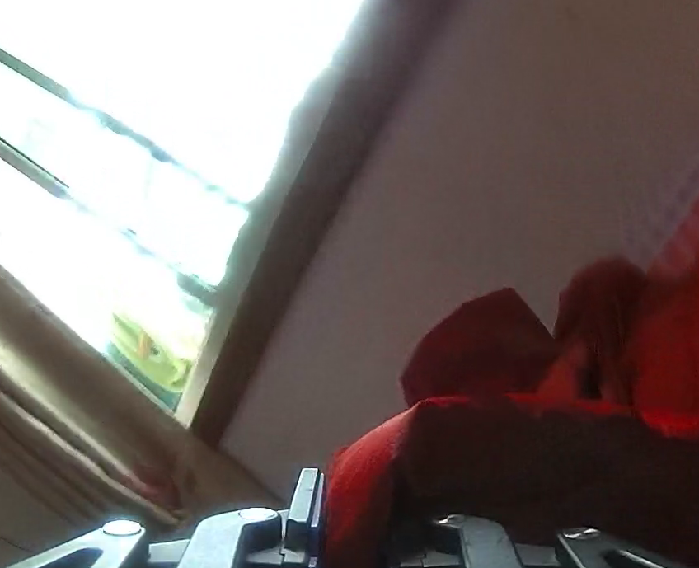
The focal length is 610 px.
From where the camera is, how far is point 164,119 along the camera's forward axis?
933 millimetres

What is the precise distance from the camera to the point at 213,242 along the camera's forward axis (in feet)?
3.321

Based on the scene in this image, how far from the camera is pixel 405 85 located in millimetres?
706

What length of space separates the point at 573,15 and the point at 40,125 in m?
0.947

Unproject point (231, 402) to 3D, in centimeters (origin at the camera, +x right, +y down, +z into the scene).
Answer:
(-21.2, 21.0, 108.8)

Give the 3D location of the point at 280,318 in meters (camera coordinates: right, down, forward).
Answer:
(-0.105, 0.052, 0.950)

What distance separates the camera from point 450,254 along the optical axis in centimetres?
78.4

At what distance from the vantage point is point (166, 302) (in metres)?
1.134

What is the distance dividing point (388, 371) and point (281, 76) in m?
0.449

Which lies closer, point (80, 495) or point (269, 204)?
point (269, 204)

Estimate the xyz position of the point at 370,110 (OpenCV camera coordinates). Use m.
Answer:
(0.025, -0.211, 0.739)

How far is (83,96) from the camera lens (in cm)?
98.3

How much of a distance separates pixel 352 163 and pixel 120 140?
45.3 cm

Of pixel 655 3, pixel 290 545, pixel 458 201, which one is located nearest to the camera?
pixel 290 545

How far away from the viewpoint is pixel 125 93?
94.2 centimetres

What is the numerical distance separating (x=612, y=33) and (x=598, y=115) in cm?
9.5

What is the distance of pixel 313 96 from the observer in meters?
0.761

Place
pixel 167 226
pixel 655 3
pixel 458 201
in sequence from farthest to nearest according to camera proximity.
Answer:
1. pixel 167 226
2. pixel 458 201
3. pixel 655 3

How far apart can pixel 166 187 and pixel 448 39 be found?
1.796ft

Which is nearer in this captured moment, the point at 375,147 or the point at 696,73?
the point at 696,73

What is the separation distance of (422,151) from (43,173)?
766mm

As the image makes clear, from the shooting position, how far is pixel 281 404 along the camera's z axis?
1.040 metres

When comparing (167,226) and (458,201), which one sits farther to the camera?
(167,226)
